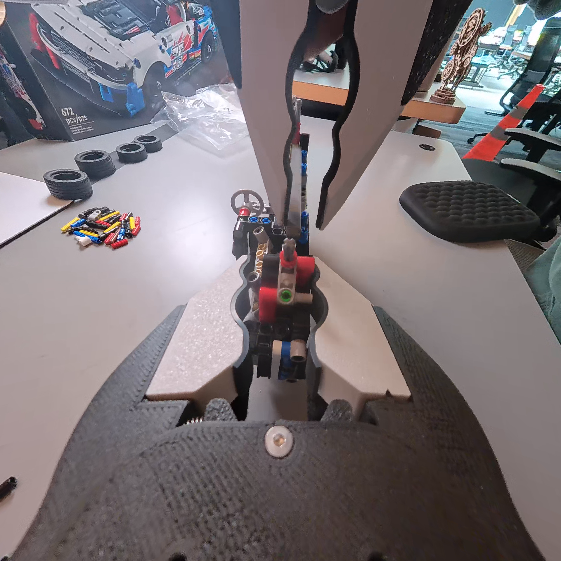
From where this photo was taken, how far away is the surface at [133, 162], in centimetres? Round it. approximately 38 centimetres
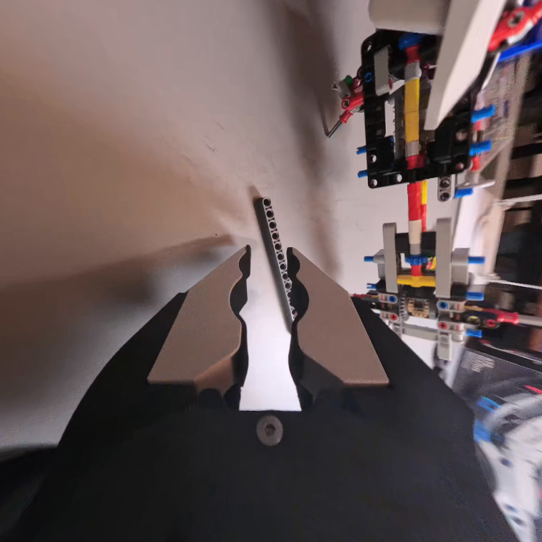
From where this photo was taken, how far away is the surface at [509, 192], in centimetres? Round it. approximately 152 centimetres
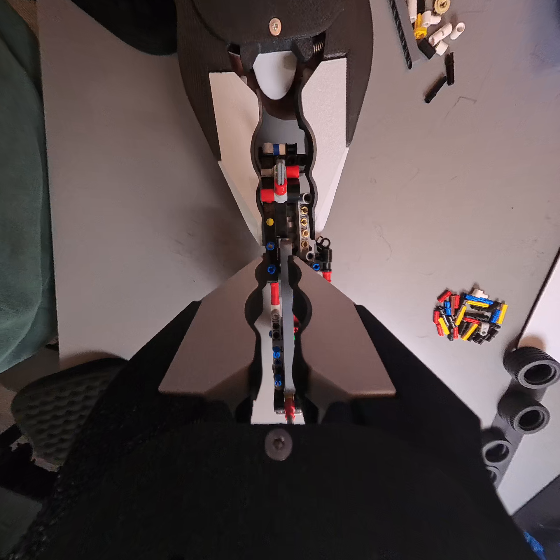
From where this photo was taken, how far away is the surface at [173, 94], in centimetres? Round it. approximately 22 centimetres
